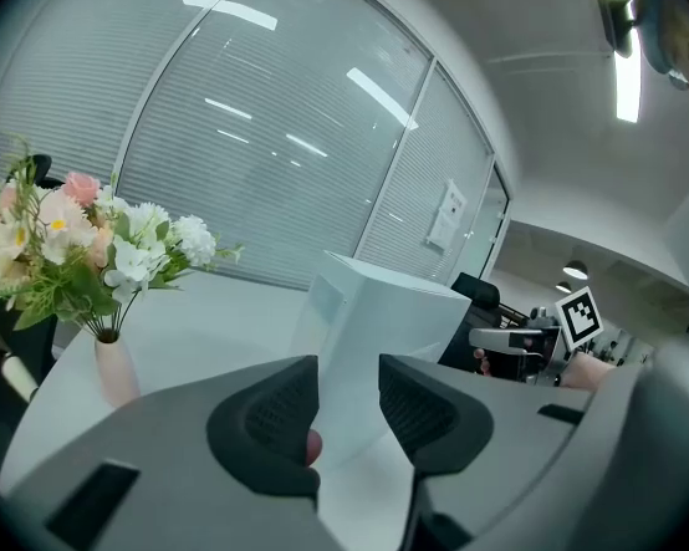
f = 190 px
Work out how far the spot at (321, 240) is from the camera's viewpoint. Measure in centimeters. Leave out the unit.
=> 93.3
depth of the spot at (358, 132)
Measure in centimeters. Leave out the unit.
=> 78.7
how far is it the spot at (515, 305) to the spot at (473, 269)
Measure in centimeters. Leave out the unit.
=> 557.0
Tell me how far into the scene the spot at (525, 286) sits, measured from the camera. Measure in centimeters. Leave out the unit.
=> 501.6
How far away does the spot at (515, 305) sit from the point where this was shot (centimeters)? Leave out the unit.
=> 528.2
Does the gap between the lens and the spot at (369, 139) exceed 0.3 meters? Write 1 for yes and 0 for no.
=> 1
